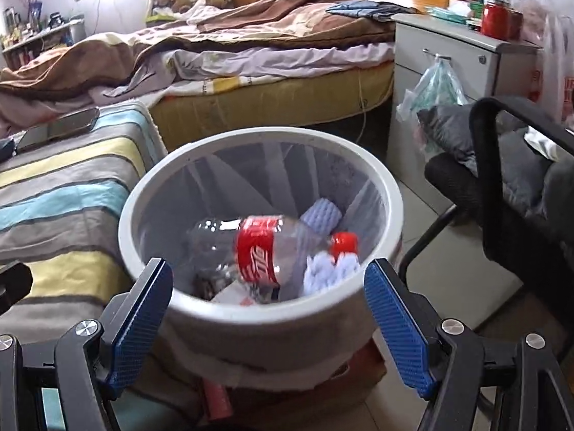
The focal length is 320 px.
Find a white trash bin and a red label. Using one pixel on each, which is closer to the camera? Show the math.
White trash bin: at (294, 344), depth ≈ 19.7 cm
Red label: at (254, 240), depth ≈ 24.6 cm
Compare the depths: 19.7 < 24.6
Closer: white trash bin
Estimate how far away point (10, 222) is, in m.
0.262
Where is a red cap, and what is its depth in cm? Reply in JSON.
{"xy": [345, 242], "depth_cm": 23.4}
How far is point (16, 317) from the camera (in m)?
0.169
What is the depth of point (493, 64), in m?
0.561
